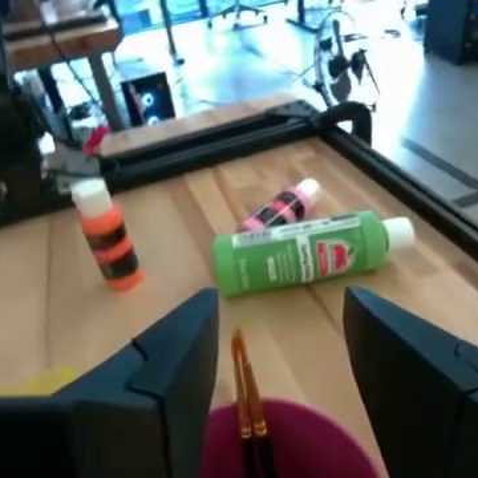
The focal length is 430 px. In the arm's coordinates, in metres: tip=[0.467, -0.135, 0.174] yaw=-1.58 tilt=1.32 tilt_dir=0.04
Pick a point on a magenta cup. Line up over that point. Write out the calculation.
Magenta cup: pixel (319, 452)
Where the gripper would land: (309, 419)
Gap right in the picture ≈ 0.001 m
Gap up in the picture ≈ -0.007 m
Picture right, in the arm's axes = (cos(yaw), sin(yaw)) = (cos(-1.58), sin(-1.58)) = (-0.009, -1.000)
Picture up, in the arm's axes = (-sin(yaw), cos(yaw)) = (1.000, -0.009)
Move = gap right × picture right + gap up × picture up = 0.001 × (-0.009, -1.000) + (-0.007) × (1.000, -0.009) = (-0.007, -0.001) m
Goal = tip + move = (0.467, -0.135) + (-0.007, -0.001) = (0.460, -0.136) m
Length of the move = √((-0.007)² + (-0.001)²) = 0.007 m
Lined up before the move (within 0.02 m)? 0.007 < 0.02, so yes
